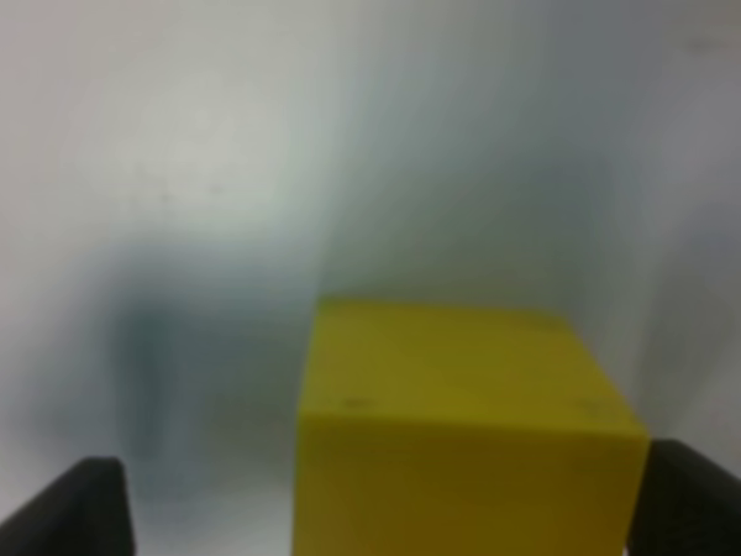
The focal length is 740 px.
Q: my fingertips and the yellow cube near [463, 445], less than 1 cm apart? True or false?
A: false
